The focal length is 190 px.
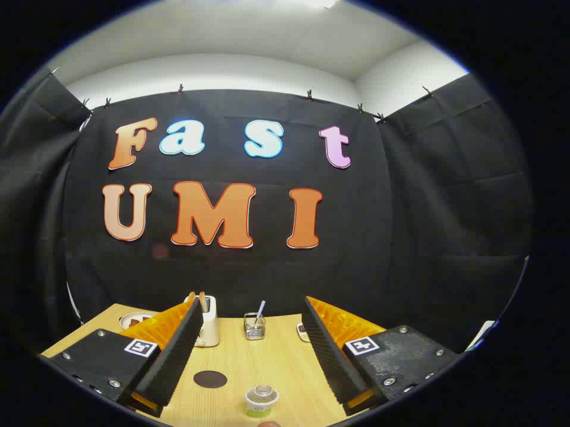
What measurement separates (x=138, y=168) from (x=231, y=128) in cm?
51.5

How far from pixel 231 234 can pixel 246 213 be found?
118 mm

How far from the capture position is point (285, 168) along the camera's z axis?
88.4 cm

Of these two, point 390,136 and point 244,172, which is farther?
point 390,136

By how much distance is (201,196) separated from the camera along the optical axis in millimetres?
766

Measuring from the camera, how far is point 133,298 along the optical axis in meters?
0.668

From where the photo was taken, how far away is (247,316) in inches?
26.67

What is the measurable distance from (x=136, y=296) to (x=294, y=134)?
4.109 feet

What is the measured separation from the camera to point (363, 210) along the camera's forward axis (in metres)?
0.975

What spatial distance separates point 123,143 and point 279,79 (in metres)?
1.105

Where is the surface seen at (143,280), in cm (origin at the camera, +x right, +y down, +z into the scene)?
(-65.7, 36.8, 68.8)

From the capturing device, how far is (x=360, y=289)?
0.916 metres

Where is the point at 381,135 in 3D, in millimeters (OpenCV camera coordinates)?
(703, -625, 1149)

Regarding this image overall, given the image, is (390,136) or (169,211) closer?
(169,211)

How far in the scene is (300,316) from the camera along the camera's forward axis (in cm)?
80.2

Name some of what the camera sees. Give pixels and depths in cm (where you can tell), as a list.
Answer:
- small wire basket [254,327]
- plate [133,319]: 50.6 cm
- pale wooden table [277,362]: 45.5 cm
- dark round coaster [210,379]
- small clear cup [261,400]
- cream toaster [207,323]

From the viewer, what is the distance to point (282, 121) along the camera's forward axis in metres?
0.925

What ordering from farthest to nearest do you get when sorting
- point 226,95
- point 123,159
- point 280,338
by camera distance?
point 226,95
point 123,159
point 280,338
